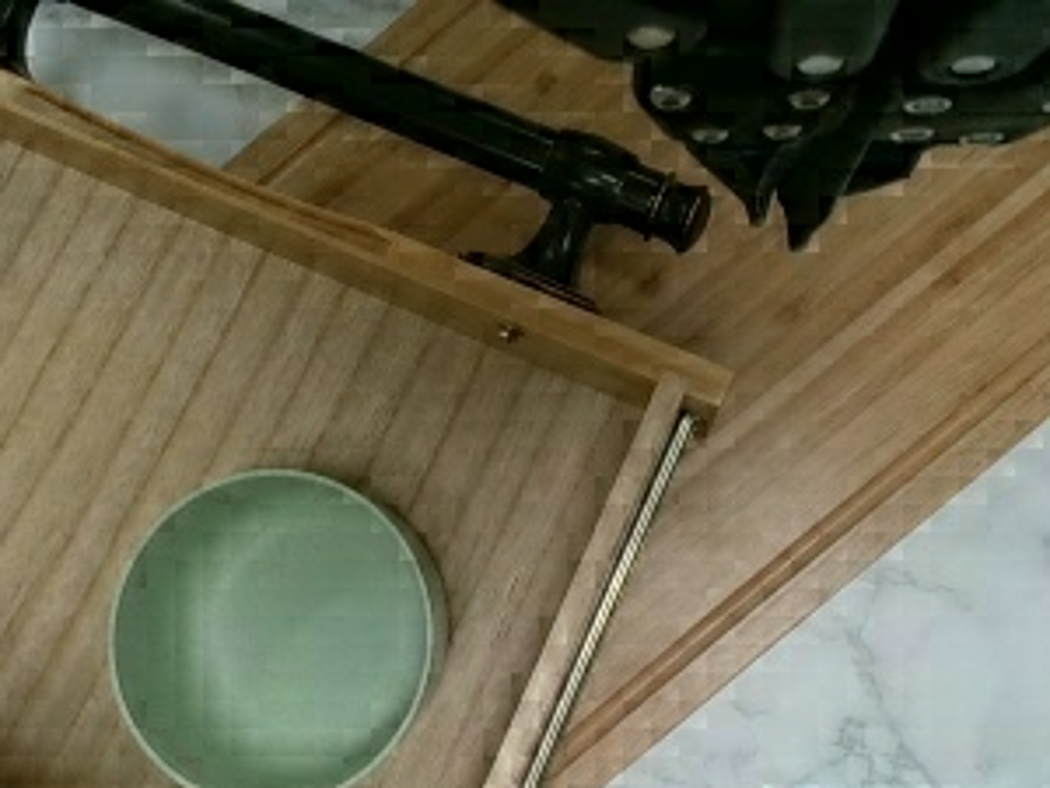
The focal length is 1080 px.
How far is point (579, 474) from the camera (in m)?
0.414
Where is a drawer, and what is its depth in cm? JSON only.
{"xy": [22, 330], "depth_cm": 44.2}
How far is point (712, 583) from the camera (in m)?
0.421
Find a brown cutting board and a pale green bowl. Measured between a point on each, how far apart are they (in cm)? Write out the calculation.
Brown cutting board: at (932, 351), depth ≈ 42.6 cm
Pale green bowl: at (274, 635), depth ≈ 41.5 cm
Gap across the image ≈ 27.8 cm
Depth gap = 42.6 - 41.5 = 1.1 cm
Straight-line distance = √(gap across the image² + depth gap²) = √(27.8² + 1.1²) = 27.8 cm
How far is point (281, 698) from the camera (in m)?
0.411
